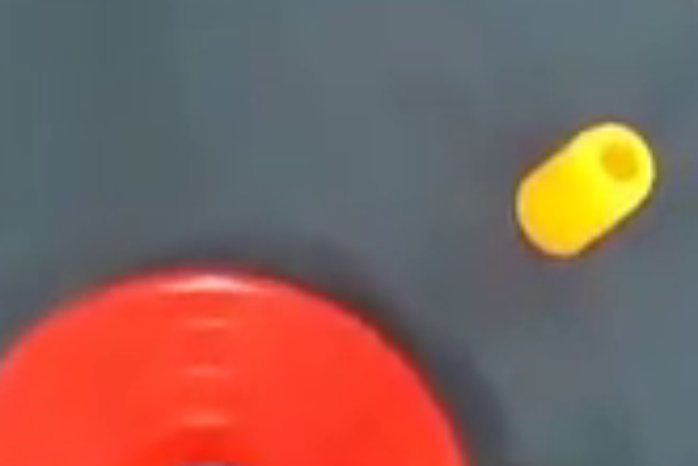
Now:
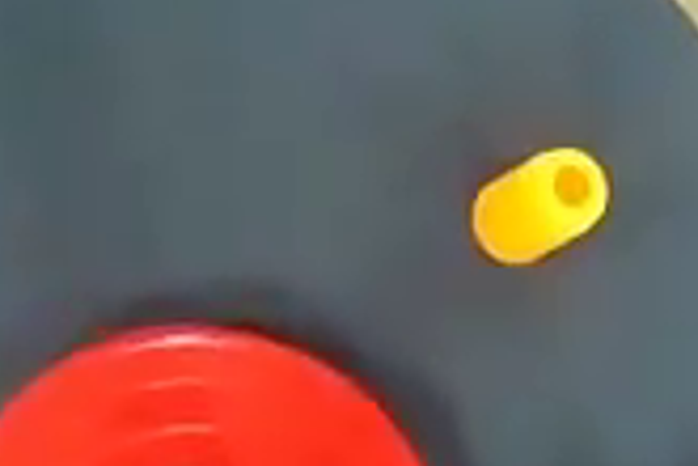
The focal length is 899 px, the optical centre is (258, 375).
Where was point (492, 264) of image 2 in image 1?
[536, 255]
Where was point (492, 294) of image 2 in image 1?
[534, 285]
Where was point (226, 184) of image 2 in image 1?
[274, 146]
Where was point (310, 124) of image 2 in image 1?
[362, 98]
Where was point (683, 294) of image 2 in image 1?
out of view
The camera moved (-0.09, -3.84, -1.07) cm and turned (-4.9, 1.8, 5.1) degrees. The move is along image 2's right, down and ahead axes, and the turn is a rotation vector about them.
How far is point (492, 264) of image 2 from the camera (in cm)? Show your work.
In image 1: (536, 255)
Lens distortion: too large to triangulate
Depth by eye ≈ 31.3 cm
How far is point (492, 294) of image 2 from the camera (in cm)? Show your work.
In image 1: (534, 285)
Lens distortion: too large to triangulate
Depth by eye ≈ 31.3 cm
